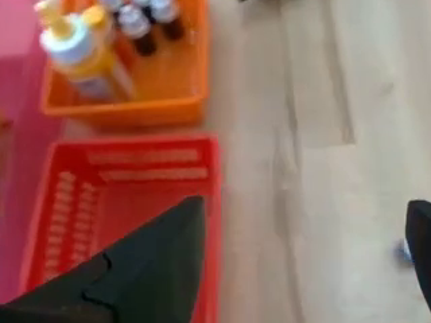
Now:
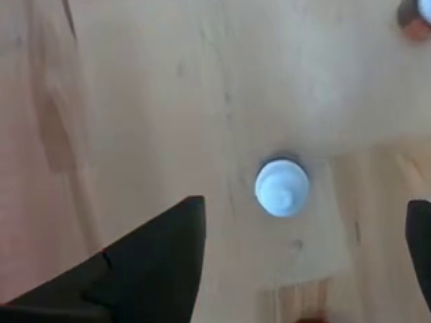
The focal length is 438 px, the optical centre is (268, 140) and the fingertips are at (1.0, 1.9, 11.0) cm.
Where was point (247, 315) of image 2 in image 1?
out of view
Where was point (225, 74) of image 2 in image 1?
[379, 194]
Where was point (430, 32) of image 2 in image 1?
out of view
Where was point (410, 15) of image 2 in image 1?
out of view
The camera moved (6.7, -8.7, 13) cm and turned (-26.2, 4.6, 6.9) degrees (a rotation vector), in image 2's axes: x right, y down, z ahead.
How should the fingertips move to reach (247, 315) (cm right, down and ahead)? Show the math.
Same point in image 1: out of view, so can't triangulate
Depth ≈ 17.7 cm
Right of the camera = (x - centre x) × depth / focal length = (247 - 268) × 17.7 / 438 = -0.8 cm
Down from the camera = (y - centre y) × depth / focal length = (315 - 140) × 17.7 / 438 = 7.1 cm
Offset = (right, down, depth) - fingertips = (-0.8, 7.1, 17.7) - (1.0, 1.9, 11.0) = (-1.8, 5.2, 6.7) cm
Would the fingertips close on that exact spot? no
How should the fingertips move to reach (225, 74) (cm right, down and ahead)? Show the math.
Same point in image 1: (379, 194)
Lens distortion: small
With the camera's turn undone = (379, 194) rotated by (26.2, -4.6, -6.9) degrees = (340, -24)
Disparity in x = 340 - 225 = 115 px
Pixels from centre = 340 - 268 = 72 px
Depth = (focal length × move right - pixels from centre × move ahead) / disparity = (438 × 6.7 - 72 × 13) / 115 = (2934.6 - 936) / 115 = 1998.6 / 115 = 17.4 cm
Right of the camera = (x - centre x) × depth / focal length = (225 - 268) × 17.4 / 438 = -1.7 cm
Down from the camera = (y - centre y) × depth / focal length = (74 - 140) × 17.4 / 438 = -2.6 cm
Offset = (right, down, depth) - fingertips = (-1.7, -2.6, 17.4) - (1.0, 1.9, 11.0) = (-2.7, -4.5, 6.4) cm
Would the fingertips close on that exact spot? no
